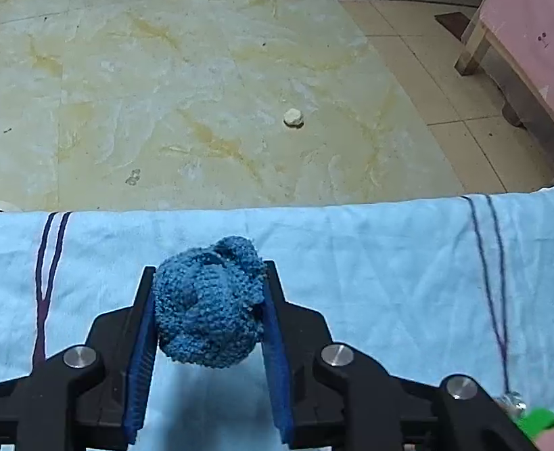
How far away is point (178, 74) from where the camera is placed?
1.284m

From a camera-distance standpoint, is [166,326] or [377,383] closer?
[377,383]

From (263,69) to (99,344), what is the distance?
4.591 ft

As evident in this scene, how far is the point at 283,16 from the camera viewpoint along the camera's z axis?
1.554m

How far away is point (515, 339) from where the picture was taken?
17.9cm

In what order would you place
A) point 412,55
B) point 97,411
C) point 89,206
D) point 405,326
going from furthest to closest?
1. point 412,55
2. point 89,206
3. point 405,326
4. point 97,411

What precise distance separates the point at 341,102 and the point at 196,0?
771 mm

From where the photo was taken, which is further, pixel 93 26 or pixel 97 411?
pixel 93 26

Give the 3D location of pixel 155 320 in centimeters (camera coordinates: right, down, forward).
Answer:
(-3.2, 2.6, 10.6)

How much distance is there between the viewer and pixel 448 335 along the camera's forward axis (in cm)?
17.5

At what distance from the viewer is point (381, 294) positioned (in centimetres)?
17.8

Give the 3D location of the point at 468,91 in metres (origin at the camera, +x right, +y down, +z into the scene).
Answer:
(0.816, -0.523, 1.536)

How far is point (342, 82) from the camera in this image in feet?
4.593

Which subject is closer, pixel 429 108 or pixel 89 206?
pixel 89 206

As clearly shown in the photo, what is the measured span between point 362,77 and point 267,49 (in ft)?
1.193

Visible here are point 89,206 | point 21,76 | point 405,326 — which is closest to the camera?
point 405,326

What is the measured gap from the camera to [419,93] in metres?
1.460

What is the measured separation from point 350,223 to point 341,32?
5.214 feet

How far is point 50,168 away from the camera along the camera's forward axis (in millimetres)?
1030

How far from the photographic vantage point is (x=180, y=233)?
6.84 inches

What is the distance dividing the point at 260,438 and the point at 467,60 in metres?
1.768

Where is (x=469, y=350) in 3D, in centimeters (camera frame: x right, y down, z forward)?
(9.1, 5.9, 17.3)

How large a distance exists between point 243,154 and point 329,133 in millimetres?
295
